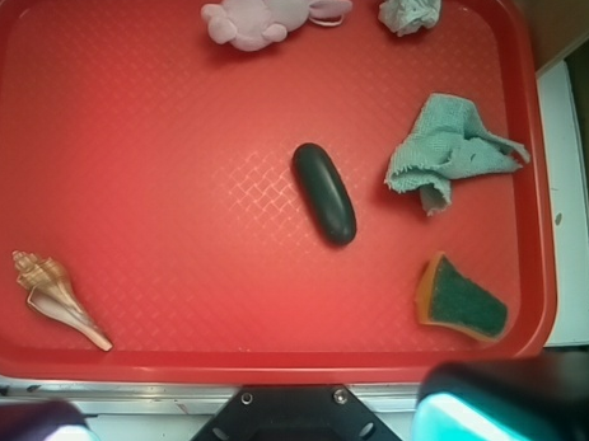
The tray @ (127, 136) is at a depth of 30 centimeters.
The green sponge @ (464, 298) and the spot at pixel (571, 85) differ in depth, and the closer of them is the green sponge @ (464, 298).
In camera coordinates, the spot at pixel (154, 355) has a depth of 27 centimeters.
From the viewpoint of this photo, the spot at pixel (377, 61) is 33 centimeters away.
